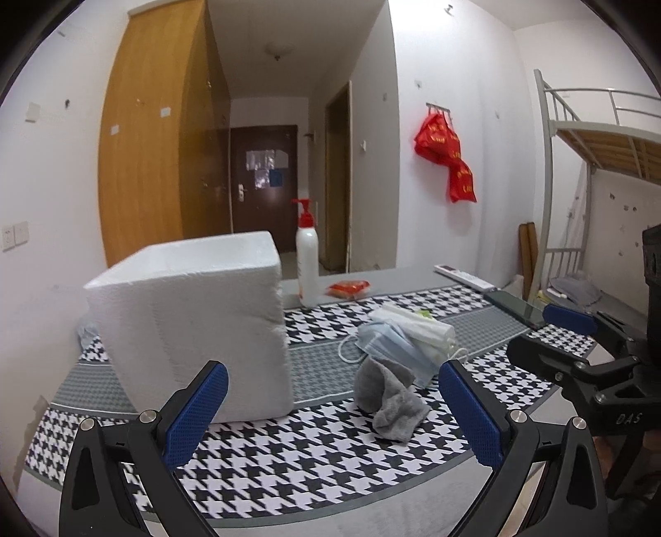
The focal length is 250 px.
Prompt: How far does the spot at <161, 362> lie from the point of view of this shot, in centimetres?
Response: 17.6 cm or so.

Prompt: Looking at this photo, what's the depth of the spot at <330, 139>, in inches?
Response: I'd estimate 100.6 in.

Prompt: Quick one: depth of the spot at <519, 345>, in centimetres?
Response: Roughly 11.3 cm from the viewpoint.

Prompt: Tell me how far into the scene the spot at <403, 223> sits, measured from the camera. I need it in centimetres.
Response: That's 149.5 cm.

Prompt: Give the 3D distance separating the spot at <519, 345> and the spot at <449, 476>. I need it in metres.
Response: The distance is about 0.141 m.

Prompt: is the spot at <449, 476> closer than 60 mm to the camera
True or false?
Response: False

